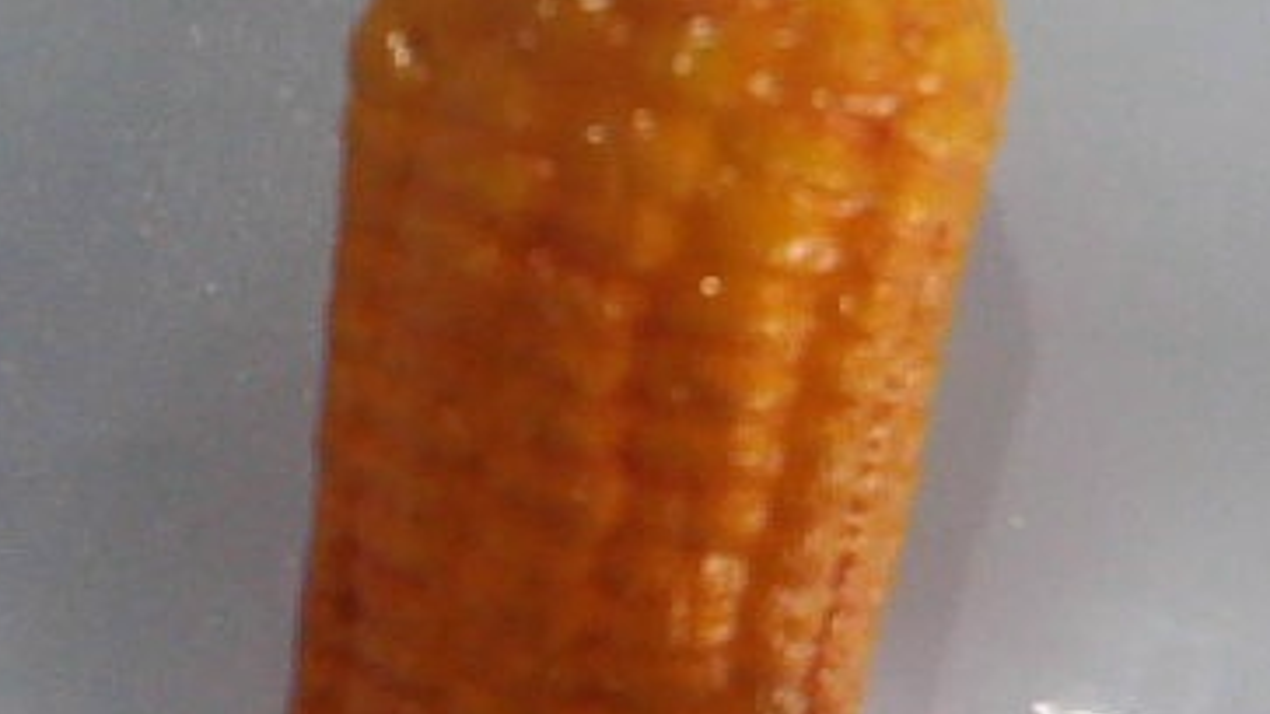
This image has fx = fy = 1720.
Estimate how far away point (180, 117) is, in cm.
15.3
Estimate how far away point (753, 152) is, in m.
0.11
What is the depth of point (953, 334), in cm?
15.4
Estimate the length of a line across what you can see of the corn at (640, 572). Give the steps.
Actual size ~ 3.9 cm
Opposite edges: (320, 498), (872, 626)
Apparent size = sqrt((872 - 320)**2 + (626 - 498)**2) = 567 px
